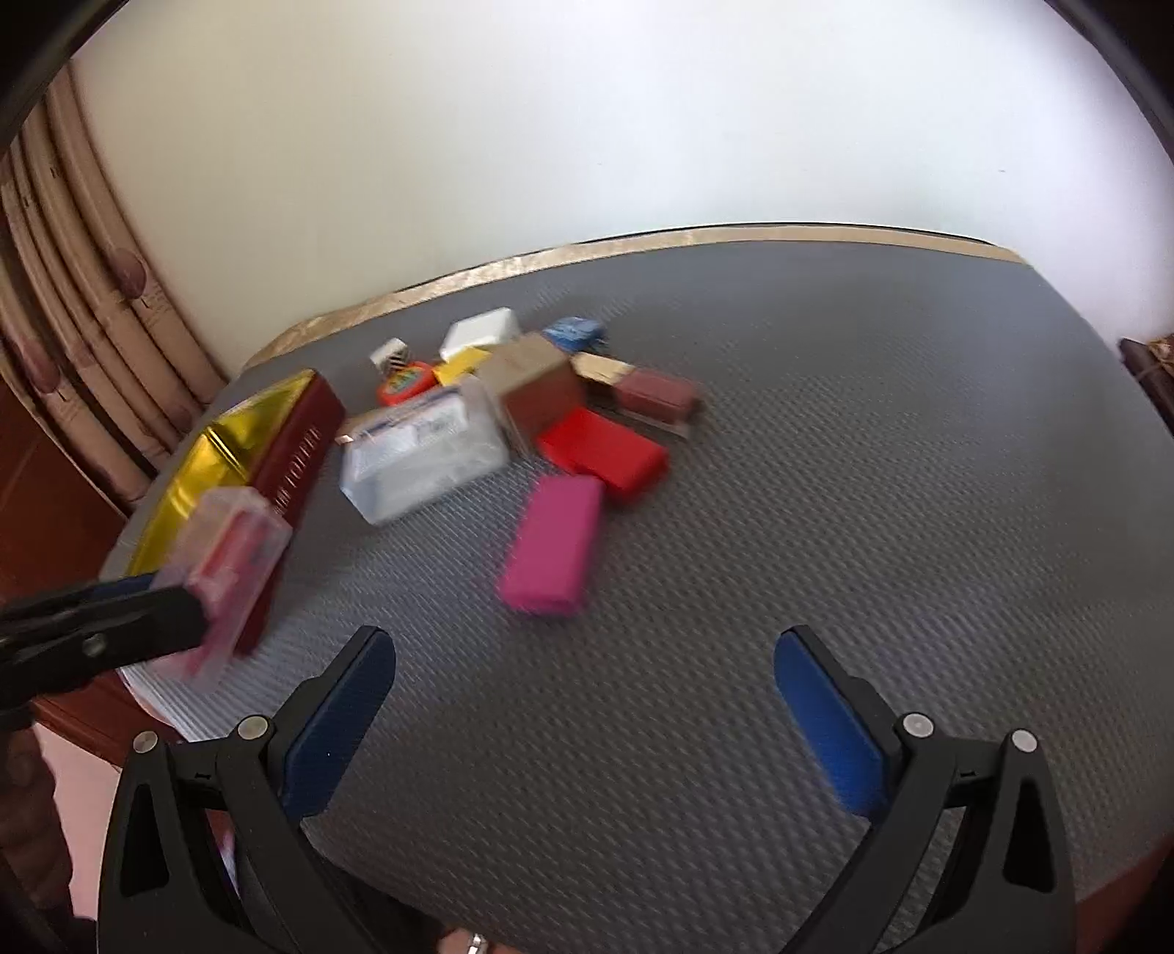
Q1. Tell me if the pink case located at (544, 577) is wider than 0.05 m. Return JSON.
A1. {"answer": false}

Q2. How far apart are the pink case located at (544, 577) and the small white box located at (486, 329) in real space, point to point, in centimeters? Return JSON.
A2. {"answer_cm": 20.3}

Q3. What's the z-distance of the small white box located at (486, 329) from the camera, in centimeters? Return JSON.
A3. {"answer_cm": 30.1}

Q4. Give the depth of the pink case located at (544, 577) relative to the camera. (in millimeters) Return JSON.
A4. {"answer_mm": 181}

